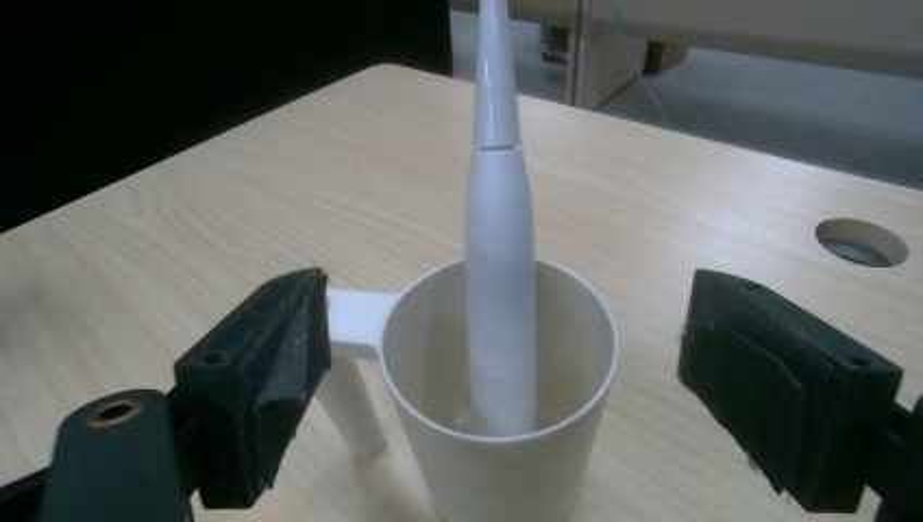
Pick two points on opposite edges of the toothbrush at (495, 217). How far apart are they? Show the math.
True size: about 2.1 cm
Opposite edges: (466, 217), (532, 217)
Size in pixels = 532 - 466 = 66 px
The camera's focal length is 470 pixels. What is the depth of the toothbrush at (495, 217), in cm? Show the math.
Distance from the camera = focal length * true size / size in pixels = 470 * 2.1 / 66 = 15.0 cm
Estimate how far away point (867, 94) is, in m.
1.845
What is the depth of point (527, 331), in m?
0.163
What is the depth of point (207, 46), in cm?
57.1
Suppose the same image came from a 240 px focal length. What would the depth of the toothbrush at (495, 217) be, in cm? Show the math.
Distance from the camera = focal length * true size / size in pixels = 240 * 2.1 / 66 = 7.6 cm
